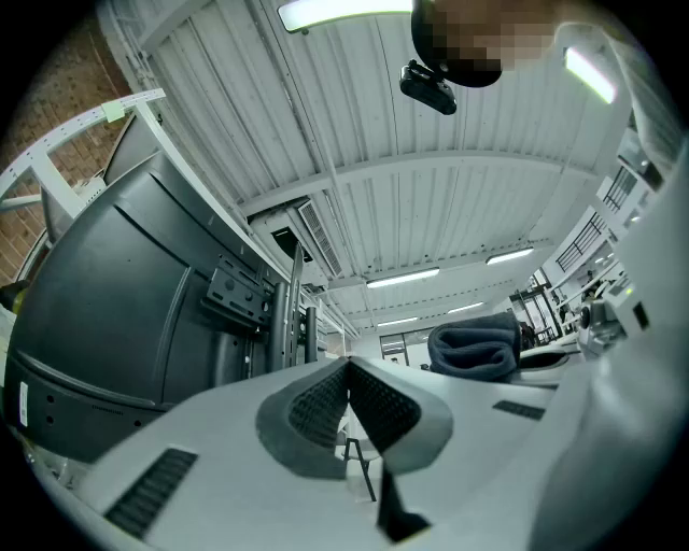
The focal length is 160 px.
The surface at 233,185 is at a depth of 1.4 m.
Taking depth into account, the surface at 233,185 and the surface at 269,240 are 0.7 m apart.
Judging by eye, the surface at 445,274 is 3.2 m from the camera.
Seen from the camera, of the surface at 229,151 and the surface at 433,381 the further one is the surface at 229,151.
Looking through the camera, the surface at 248,377 is about 0.4 m away.
Between the surface at 276,194 and the surface at 269,240, the one lying at greater depth is the surface at 269,240.
